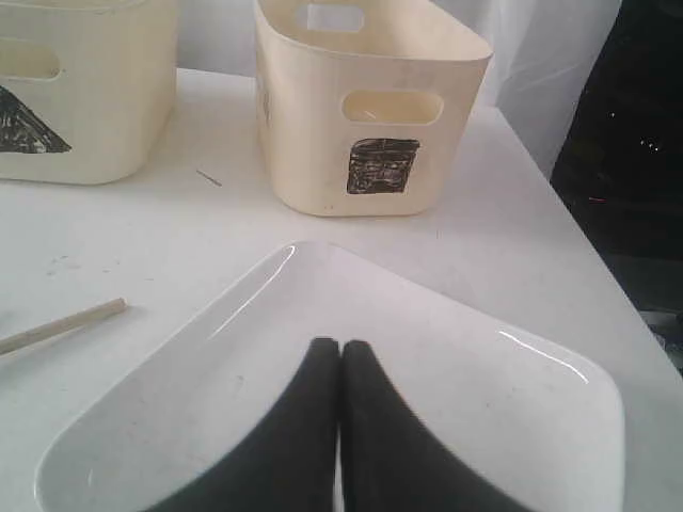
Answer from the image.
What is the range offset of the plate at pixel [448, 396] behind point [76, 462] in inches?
about 2.4 inches
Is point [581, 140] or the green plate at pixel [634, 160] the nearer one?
not in view
